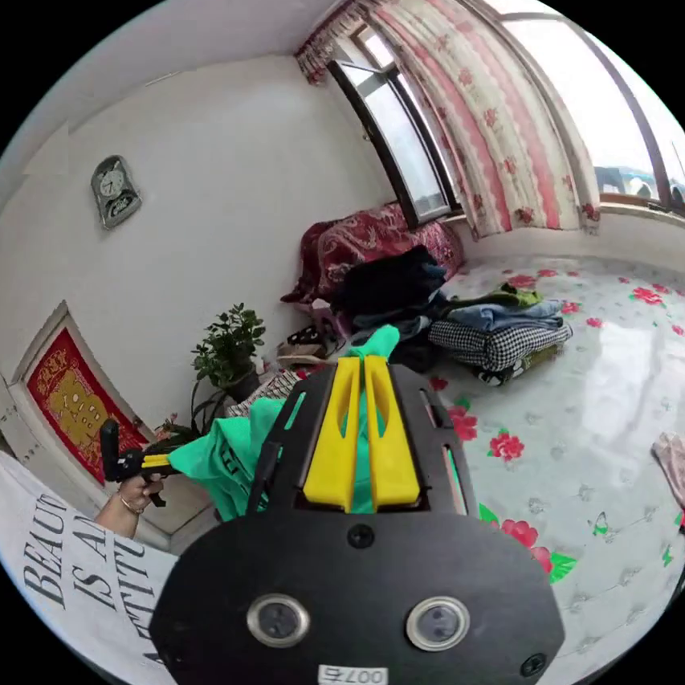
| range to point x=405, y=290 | 709 millimeters |
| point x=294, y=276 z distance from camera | 1482 millimeters |
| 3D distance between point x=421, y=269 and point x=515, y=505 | 666 millimeters |
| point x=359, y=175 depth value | 1566 millimeters |
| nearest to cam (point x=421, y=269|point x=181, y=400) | point x=421, y=269 |
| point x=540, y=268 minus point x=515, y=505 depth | 739 millimeters |
